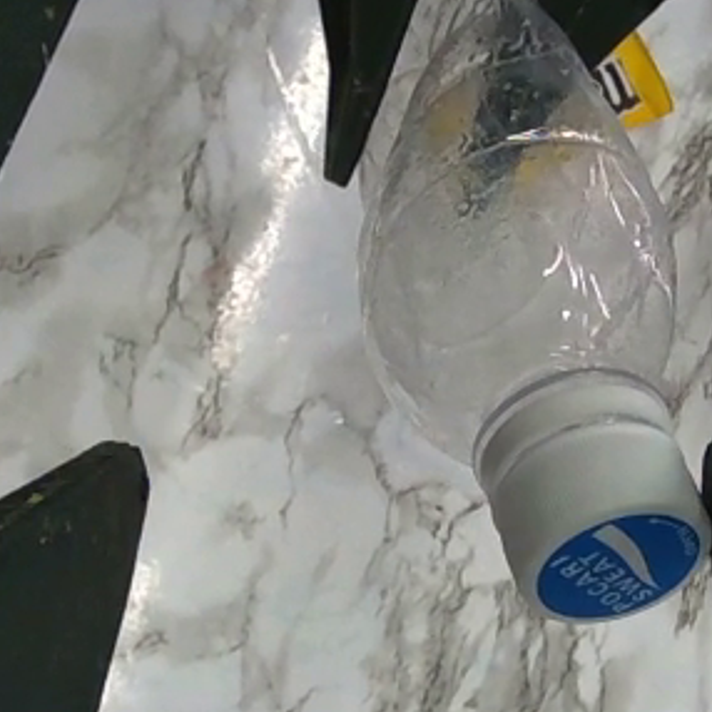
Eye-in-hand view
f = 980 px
Moving the cap at pixel (596, 511) the least distance sideways to touch a side border, which border, left or right, would it touch? -> right
Someone sharing the camera's viewpoint is told to glance toward the cap at pixel (596, 511). With 12 o'clock straight ahead, should they glance nearer 3 o'clock or 9 o'clock? -> 3 o'clock
If each object's y is its pixel distance from the top edge of the image, which is farther from zero, the bottle at pixel (519, 275) or the cap at pixel (596, 511)? -> the cap
